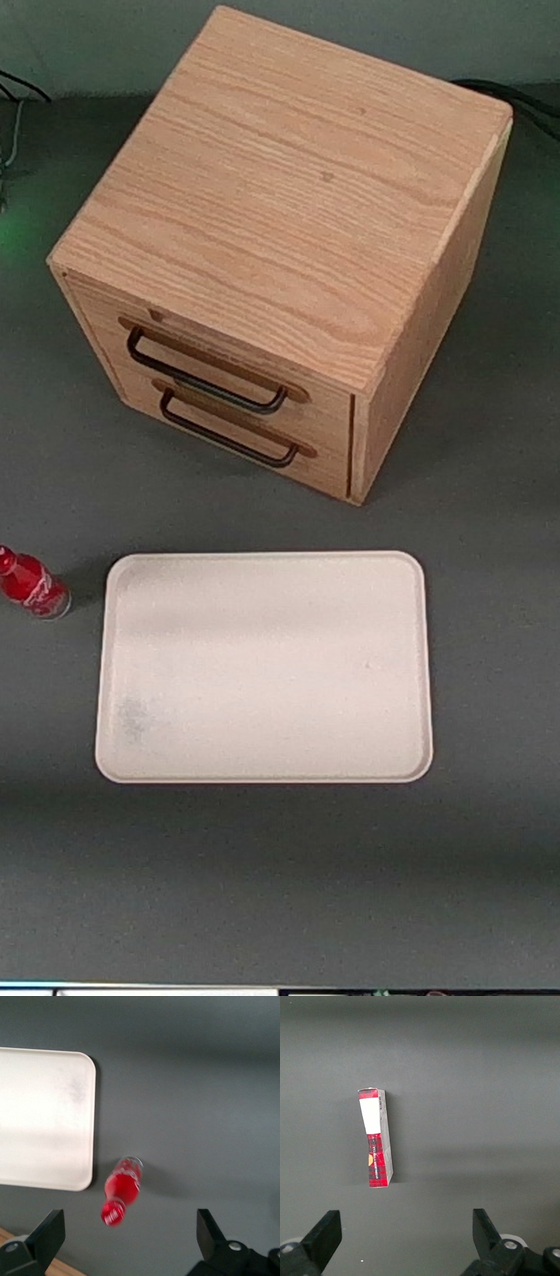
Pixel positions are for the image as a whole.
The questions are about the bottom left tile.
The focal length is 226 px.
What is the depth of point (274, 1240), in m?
0.464
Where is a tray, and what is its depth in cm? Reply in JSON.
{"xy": [23, 1115], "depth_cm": 44.1}
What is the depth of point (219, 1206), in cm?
45.6
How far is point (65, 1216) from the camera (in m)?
0.473
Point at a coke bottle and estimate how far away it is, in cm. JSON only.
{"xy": [120, 1192], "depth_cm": 30.0}
